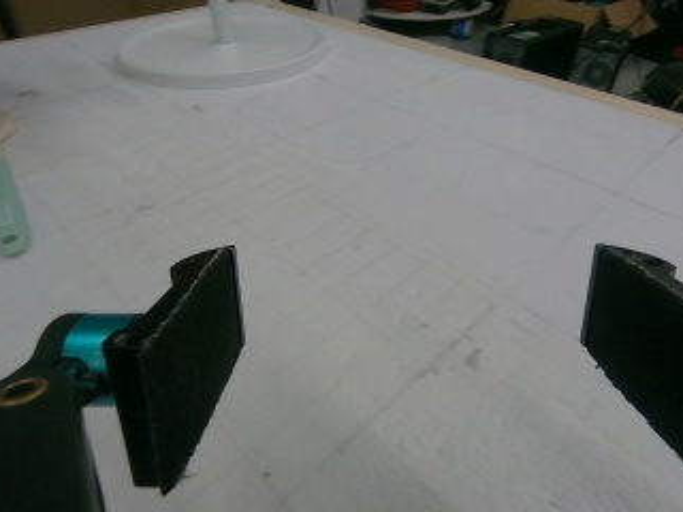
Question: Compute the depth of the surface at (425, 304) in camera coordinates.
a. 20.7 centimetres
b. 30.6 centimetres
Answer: a

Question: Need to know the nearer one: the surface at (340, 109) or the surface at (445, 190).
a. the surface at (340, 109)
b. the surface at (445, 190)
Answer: b

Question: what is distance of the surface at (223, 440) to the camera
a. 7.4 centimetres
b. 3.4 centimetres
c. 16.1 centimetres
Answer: c

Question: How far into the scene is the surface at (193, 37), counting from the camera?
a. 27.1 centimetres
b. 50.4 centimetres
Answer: b

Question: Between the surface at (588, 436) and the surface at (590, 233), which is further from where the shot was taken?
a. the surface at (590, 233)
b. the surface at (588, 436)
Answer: a

